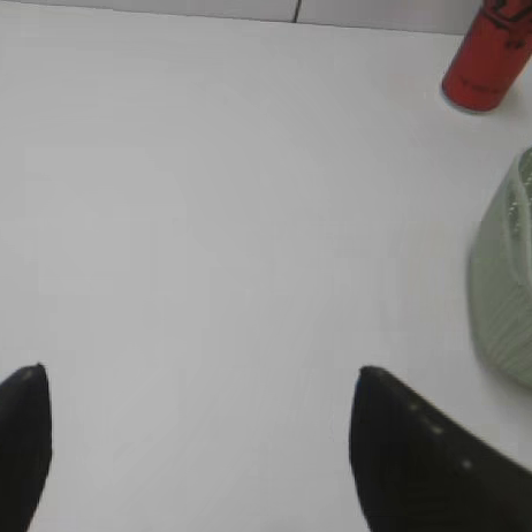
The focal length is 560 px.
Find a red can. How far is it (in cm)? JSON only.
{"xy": [494, 52], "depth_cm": 50.3}
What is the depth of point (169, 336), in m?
0.39
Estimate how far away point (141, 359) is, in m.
0.38
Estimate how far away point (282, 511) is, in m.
0.34
